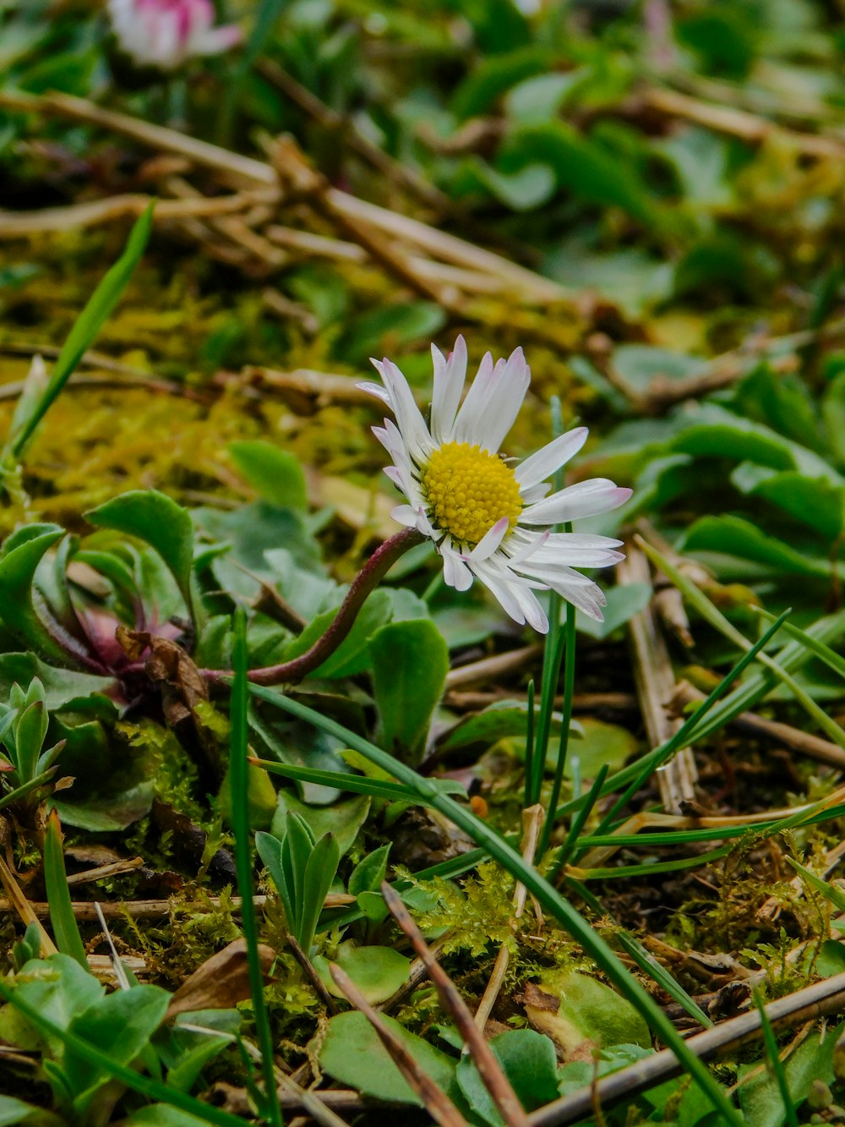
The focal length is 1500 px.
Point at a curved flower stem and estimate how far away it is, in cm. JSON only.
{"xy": [338, 621], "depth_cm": 9.8}
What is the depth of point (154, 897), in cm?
9.8
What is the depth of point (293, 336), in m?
0.155
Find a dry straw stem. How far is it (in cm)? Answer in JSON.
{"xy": [657, 686], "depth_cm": 11.9}
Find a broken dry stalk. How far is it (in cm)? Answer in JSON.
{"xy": [520, 906], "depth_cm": 9.8}
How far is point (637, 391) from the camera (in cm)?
15.5
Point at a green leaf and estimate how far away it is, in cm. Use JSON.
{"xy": [747, 444], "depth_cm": 12.6}
